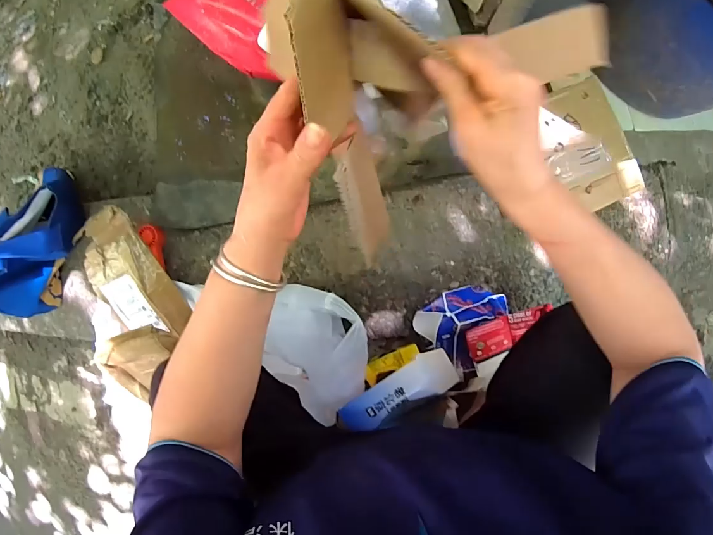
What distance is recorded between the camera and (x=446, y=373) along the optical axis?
1.714 ft

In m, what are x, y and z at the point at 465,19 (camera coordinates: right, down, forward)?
(0.203, -0.468, 0.608)

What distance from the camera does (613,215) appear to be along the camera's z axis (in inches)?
24.07

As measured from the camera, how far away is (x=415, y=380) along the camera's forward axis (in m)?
0.52

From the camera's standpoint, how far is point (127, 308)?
0.56 metres

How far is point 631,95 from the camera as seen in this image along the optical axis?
54.5cm

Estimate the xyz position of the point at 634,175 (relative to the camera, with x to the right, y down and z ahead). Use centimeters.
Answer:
(42.8, -14.2, 48.0)

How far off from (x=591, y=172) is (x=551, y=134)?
83 mm

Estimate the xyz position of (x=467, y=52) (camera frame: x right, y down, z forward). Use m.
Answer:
(0.074, -0.143, 0.225)

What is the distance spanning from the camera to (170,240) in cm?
63.1

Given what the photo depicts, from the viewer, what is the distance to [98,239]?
542 millimetres

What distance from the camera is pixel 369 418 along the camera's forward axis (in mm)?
500

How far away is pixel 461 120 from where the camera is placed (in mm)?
246
